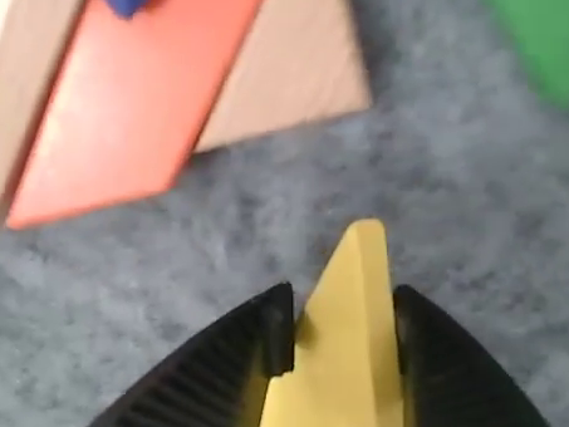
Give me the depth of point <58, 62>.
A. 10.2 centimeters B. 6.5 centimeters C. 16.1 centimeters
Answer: A
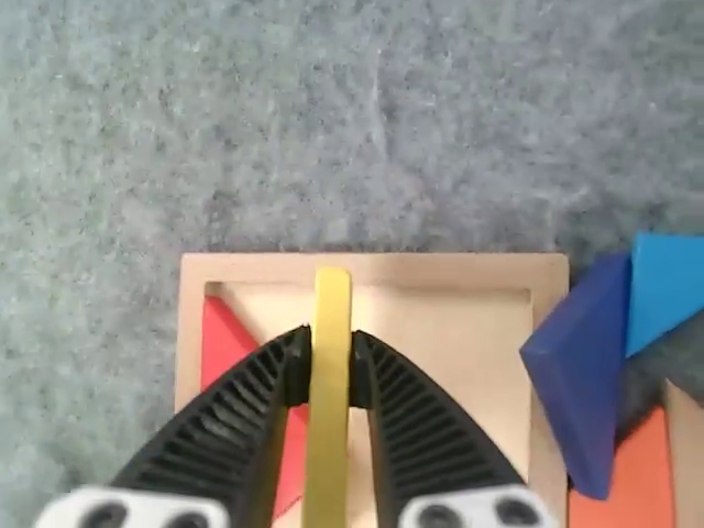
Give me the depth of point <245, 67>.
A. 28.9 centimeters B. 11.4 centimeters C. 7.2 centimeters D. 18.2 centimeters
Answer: D
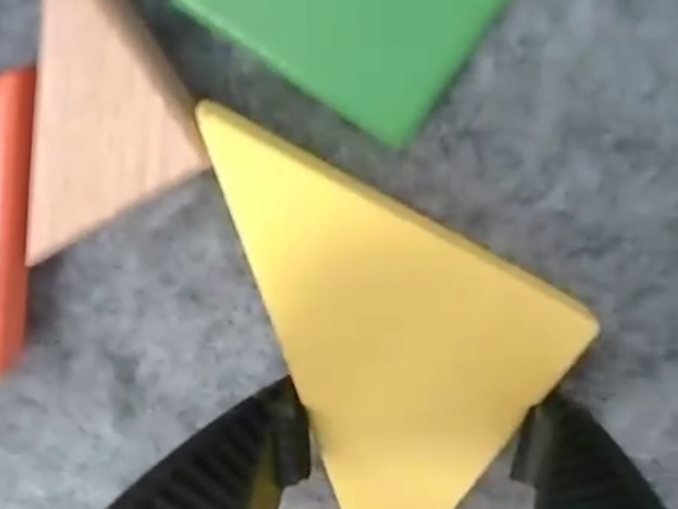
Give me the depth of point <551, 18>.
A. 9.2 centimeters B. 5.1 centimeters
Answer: A
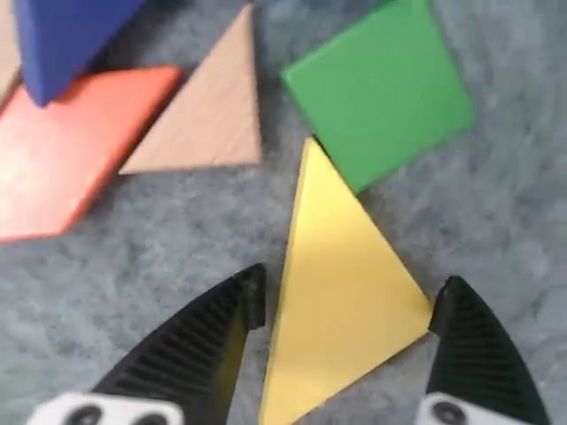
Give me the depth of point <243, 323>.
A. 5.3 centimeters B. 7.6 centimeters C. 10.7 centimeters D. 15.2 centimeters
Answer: C
